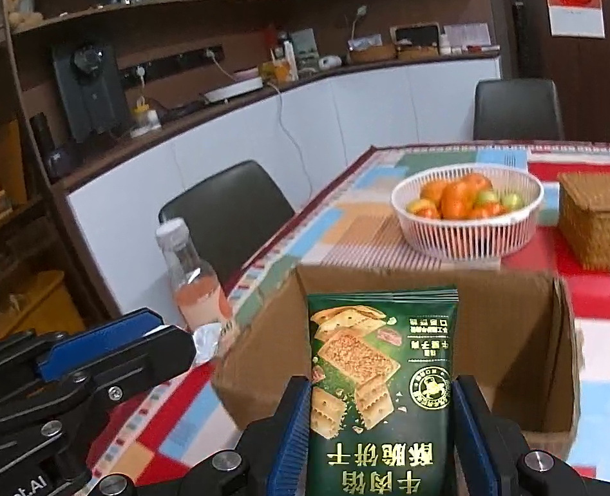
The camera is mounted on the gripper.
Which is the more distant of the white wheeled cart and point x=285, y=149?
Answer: No white wheeled cart in view, so I can't say.
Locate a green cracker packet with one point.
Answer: x=382, y=383
